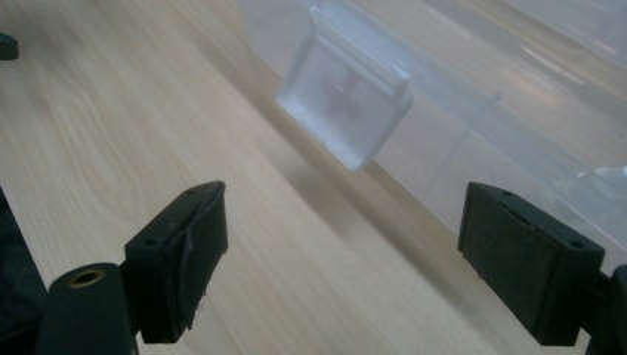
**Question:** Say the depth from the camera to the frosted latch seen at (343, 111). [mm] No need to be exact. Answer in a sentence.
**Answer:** Its depth is about 169mm.

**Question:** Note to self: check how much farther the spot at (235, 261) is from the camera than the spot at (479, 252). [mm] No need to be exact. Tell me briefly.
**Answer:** 110mm.

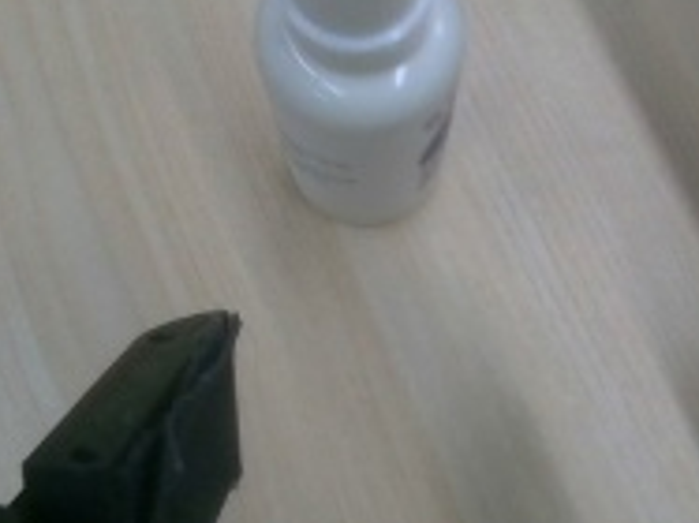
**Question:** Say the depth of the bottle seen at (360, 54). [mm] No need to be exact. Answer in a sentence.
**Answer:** Its depth is about 115mm.

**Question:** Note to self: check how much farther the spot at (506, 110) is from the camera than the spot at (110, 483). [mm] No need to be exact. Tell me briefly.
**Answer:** 101mm.

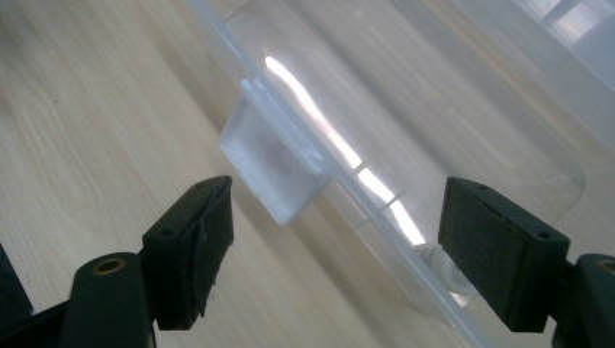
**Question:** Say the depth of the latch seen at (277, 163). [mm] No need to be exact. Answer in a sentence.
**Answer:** Its depth is about 181mm.

